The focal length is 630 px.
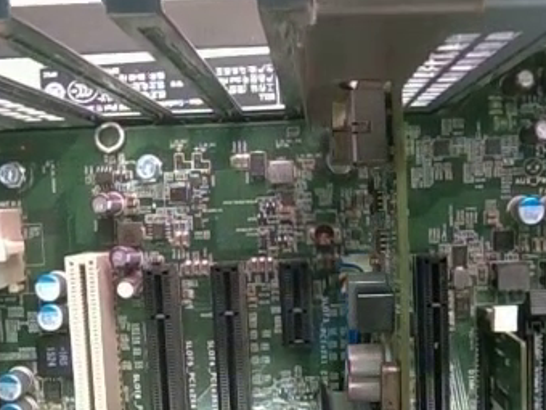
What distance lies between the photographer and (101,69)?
0.127 metres

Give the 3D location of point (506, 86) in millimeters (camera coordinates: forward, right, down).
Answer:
(187, 70, -35)

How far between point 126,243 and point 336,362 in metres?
0.074

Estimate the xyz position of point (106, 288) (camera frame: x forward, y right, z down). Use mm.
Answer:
(190, -49, 25)

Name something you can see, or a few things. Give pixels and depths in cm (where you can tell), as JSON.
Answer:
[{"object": "motherboard", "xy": [209, 230], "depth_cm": 19.6}, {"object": "gpu", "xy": [386, 341]}]

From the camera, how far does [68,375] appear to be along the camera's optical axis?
0.637 ft

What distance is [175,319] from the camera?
195mm

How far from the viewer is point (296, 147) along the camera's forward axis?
7.64 inches

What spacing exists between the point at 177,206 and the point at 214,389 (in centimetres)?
5.8

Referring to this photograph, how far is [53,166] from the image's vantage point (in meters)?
0.198

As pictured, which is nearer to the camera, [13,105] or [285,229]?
[13,105]

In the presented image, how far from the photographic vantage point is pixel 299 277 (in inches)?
7.31

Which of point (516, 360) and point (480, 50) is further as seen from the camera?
point (516, 360)

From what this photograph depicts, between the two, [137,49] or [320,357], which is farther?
[320,357]

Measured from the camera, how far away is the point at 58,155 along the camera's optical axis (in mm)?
198

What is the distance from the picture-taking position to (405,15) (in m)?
0.088

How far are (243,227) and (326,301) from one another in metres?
0.034
